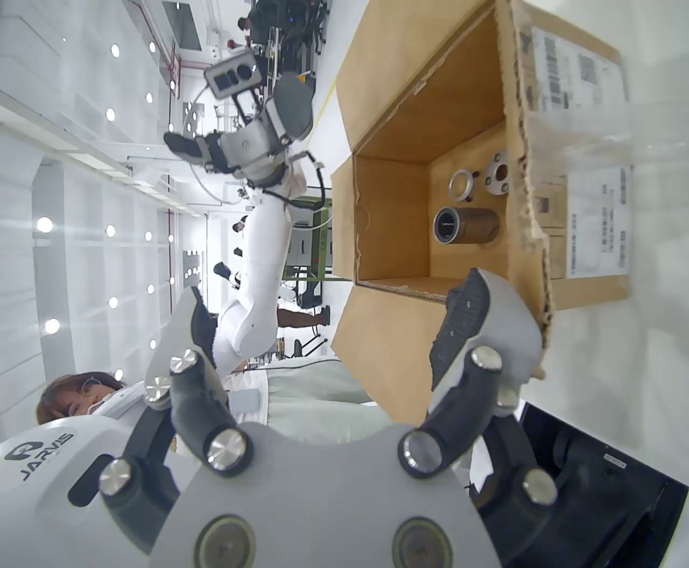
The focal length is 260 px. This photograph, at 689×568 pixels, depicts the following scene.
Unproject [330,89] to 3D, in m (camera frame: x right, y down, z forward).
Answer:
(-0.067, -2.274, 3.081)

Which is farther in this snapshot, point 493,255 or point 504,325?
point 493,255

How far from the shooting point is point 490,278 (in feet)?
0.29

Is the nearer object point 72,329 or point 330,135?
point 330,135

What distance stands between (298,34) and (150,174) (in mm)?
3942

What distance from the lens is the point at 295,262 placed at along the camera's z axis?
2.04 m

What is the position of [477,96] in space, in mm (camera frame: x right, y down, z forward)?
(162, -204, 280)

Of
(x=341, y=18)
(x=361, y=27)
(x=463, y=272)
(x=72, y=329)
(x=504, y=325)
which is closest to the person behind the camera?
(x=504, y=325)

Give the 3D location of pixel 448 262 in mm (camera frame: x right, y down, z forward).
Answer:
(197, -20, 448)

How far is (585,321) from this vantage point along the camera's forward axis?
10.11 inches

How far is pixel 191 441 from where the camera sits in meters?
0.06

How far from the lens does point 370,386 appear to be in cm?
30.1

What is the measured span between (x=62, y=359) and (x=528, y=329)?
582.0 centimetres

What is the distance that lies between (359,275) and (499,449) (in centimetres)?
39.7

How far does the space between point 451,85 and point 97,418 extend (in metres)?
0.59

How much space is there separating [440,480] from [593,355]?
319 mm

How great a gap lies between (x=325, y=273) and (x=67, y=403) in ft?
5.25

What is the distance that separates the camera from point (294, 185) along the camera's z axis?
0.41 metres

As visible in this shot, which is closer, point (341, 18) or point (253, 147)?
point (253, 147)

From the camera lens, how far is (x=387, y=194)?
1.543 ft

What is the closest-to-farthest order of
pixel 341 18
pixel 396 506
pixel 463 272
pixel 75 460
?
pixel 396 506 → pixel 75 460 → pixel 463 272 → pixel 341 18

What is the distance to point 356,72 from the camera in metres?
0.35

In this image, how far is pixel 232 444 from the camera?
0.182 ft
